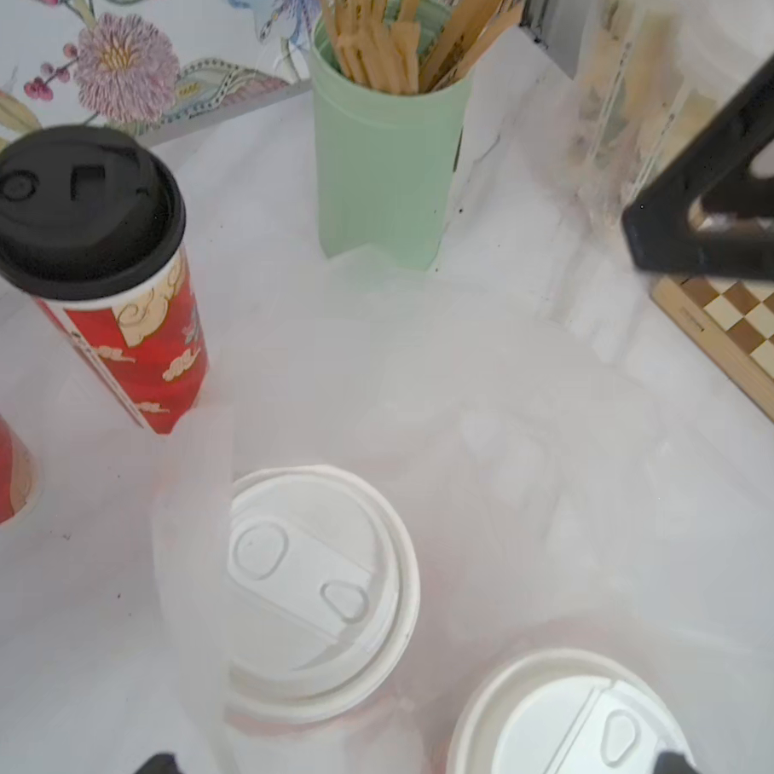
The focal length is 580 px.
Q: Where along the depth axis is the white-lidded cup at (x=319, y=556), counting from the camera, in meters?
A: 0.205 m
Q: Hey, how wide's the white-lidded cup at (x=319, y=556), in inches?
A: 2.6 in
